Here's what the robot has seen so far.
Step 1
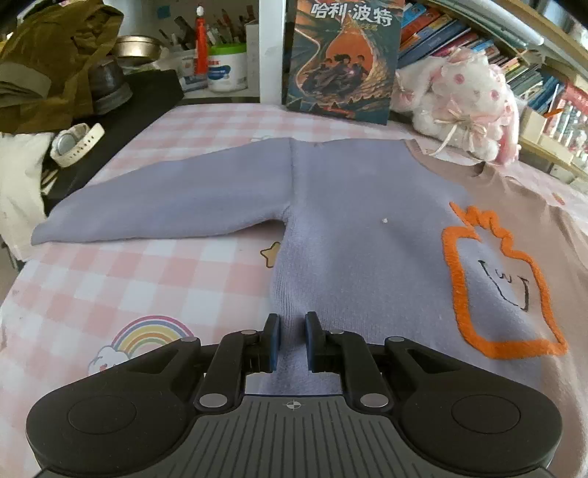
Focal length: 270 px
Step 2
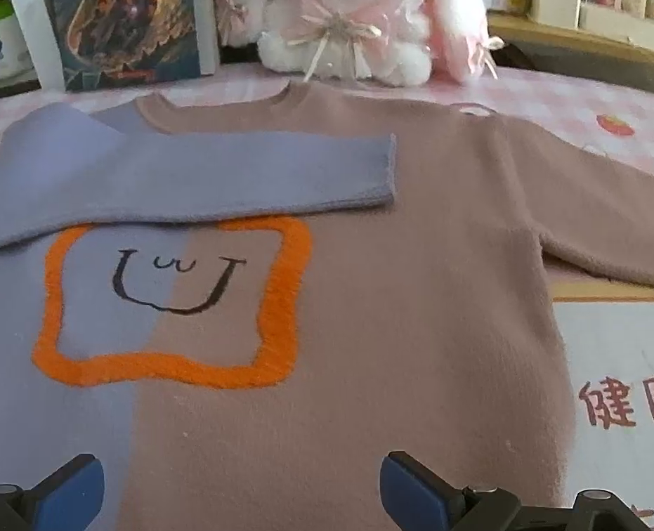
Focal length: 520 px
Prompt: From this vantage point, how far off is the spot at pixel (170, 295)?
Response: Approx. 246mm

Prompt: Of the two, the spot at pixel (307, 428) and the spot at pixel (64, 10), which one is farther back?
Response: The spot at pixel (64, 10)

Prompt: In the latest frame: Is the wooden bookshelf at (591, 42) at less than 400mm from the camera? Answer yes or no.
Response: No

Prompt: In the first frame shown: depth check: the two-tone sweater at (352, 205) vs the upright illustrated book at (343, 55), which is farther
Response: The upright illustrated book

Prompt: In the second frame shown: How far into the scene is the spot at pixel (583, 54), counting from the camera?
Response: Approx. 502mm

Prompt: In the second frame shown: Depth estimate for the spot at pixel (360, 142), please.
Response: Approx. 346mm

